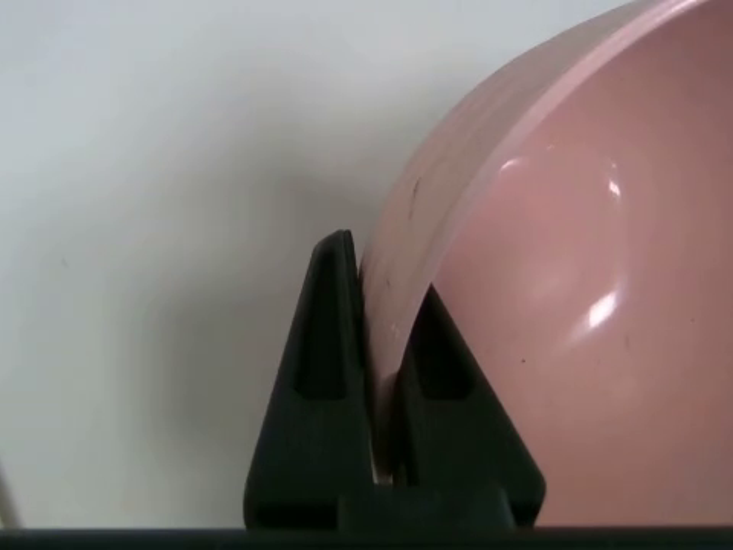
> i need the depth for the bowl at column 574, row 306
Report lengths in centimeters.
16.3 cm
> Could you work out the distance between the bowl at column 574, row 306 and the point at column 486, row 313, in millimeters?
30 mm
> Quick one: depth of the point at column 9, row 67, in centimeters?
16.7 cm
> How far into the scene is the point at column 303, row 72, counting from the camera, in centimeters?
21.5 cm
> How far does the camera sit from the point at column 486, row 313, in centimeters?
15.6 cm
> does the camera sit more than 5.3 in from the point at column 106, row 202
Yes
